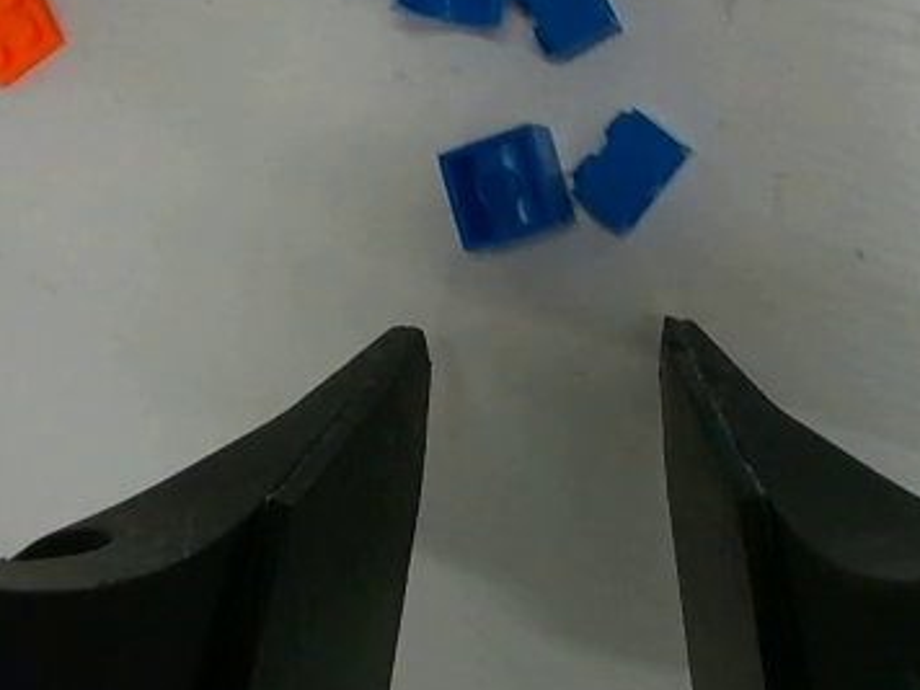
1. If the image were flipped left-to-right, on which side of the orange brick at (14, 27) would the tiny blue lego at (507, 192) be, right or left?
left
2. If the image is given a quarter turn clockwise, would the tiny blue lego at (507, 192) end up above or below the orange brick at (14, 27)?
below
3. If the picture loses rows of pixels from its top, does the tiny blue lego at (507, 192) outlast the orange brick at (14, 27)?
yes
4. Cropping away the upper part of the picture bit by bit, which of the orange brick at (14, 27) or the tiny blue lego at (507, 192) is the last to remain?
the tiny blue lego
